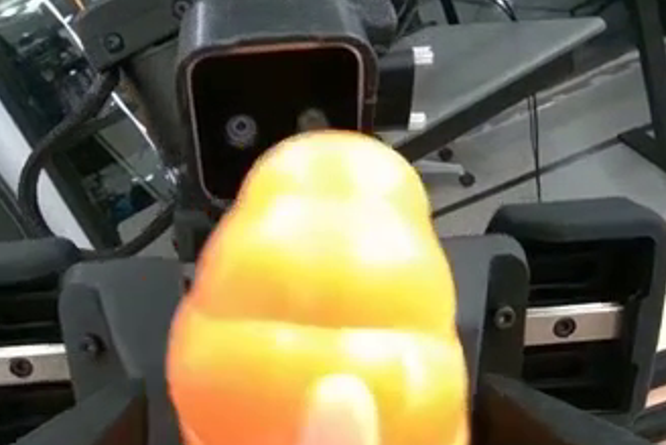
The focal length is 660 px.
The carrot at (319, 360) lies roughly 3.1 centimeters from the fingertips.
